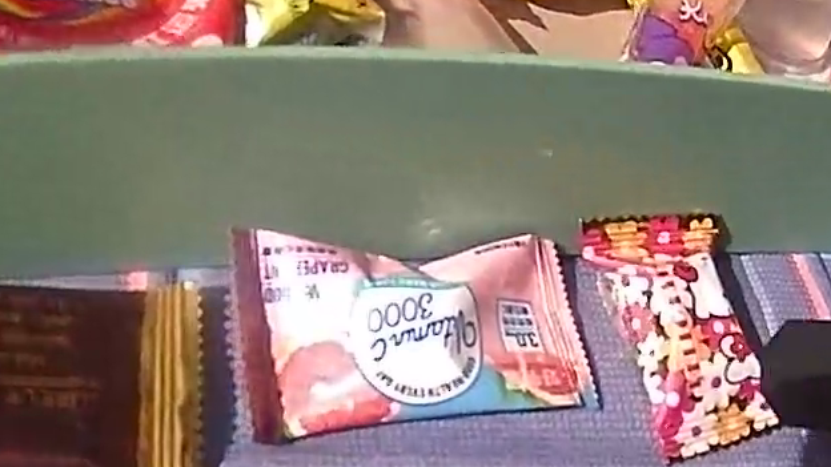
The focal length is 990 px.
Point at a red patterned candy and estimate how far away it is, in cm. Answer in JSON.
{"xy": [698, 363], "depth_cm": 20.2}
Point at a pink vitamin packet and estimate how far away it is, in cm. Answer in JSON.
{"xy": [349, 339], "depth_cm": 18.8}
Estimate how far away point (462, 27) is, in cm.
22.8
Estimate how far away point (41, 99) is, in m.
0.151
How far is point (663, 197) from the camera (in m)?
0.211
